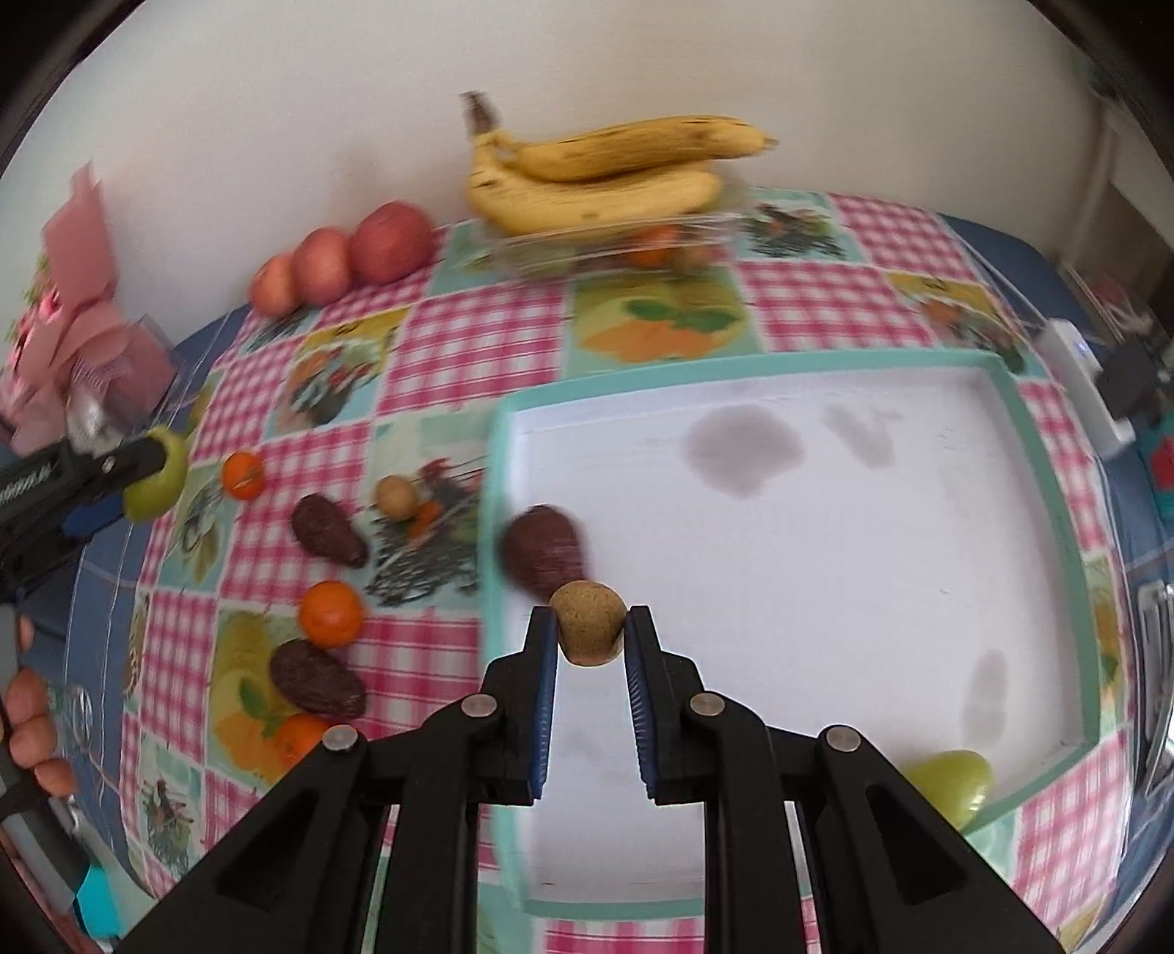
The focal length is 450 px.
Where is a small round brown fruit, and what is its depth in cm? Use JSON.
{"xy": [588, 610], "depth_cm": 12.2}
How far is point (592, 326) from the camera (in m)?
0.260
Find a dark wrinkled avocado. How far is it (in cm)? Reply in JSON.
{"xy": [303, 674], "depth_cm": 17.3}
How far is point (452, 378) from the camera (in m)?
0.263
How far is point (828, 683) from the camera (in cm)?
15.6
